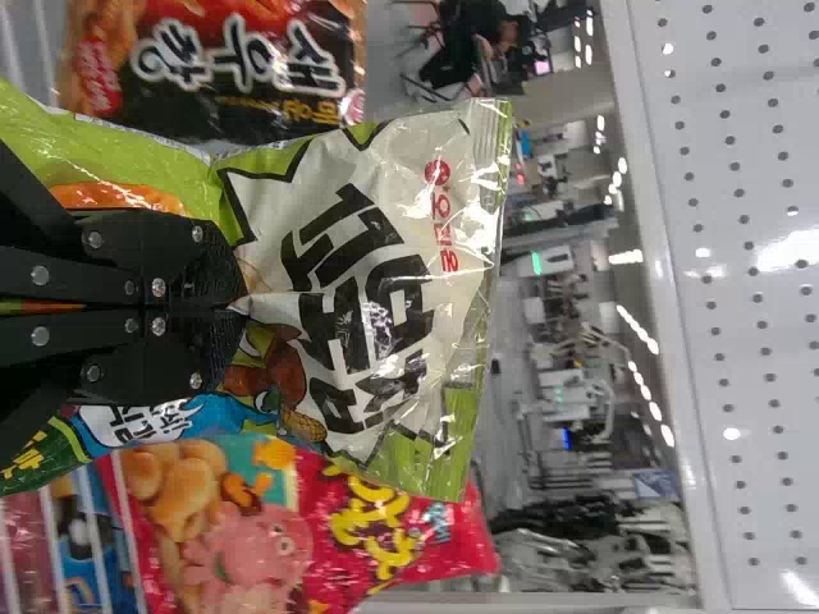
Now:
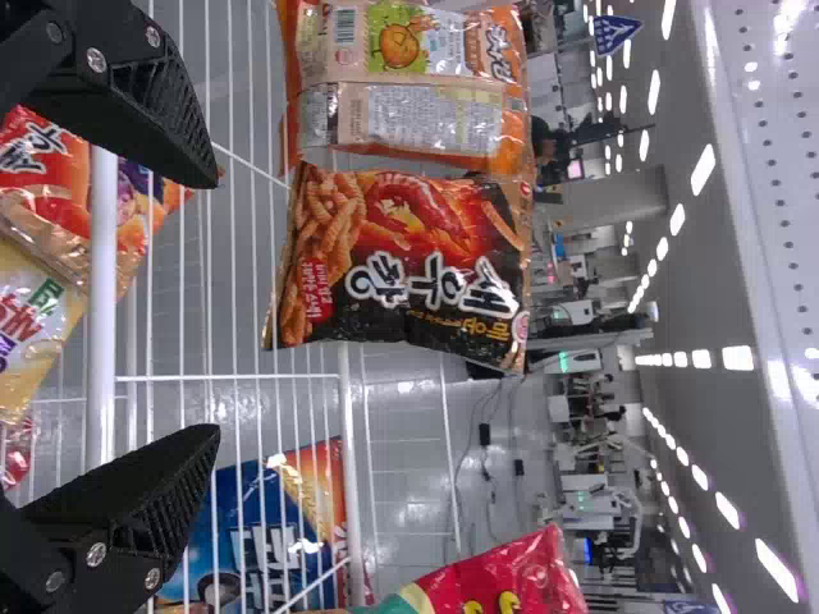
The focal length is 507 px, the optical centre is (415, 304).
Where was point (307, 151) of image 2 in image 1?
out of view
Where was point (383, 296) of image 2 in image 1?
[179, 75]
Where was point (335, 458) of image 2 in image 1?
hidden
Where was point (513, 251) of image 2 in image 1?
[339, 17]
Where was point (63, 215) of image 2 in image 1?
out of view
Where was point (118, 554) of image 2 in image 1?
on the gripper
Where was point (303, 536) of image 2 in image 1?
hidden
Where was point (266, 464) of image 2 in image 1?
hidden
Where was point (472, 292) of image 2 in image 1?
[289, 66]
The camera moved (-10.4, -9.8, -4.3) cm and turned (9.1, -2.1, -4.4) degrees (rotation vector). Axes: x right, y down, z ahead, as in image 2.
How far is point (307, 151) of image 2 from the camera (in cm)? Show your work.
Match in image 1: out of view, so can't triangulate
Depth by eye: about 43.6 cm
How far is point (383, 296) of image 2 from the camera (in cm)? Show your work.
Match in image 1: (179, 75)
Lens distortion: small
Without the rotation = (179, 75) rotated by (-9.1, 2.1, 4.4) degrees = (228, 154)
Parallax in x = 228 - 383 = -155 px
Pixels from centre = 228 - 415 = -187 px
Depth = (focal length * move right - pixels from centre * move ahead) / parallax = (507 * (-10.4) - (-187) * (-4.3)) / (-155) = (-5272.8 - 804.1) / (-155) = -6076.9 / (-155) = 39.2 cm
